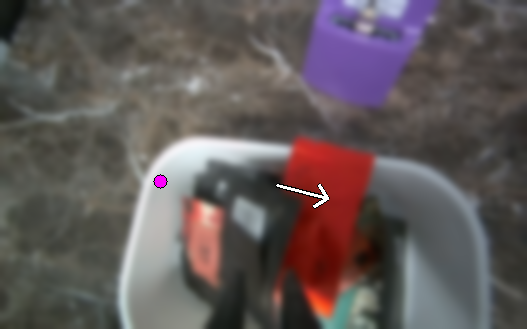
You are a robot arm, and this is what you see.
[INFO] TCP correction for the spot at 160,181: Left 9.1 centimeters; up 0.4 centimeters.
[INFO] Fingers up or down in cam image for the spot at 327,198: Up.
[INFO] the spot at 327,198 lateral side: Right.
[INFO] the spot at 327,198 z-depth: 12.4 centimeters.
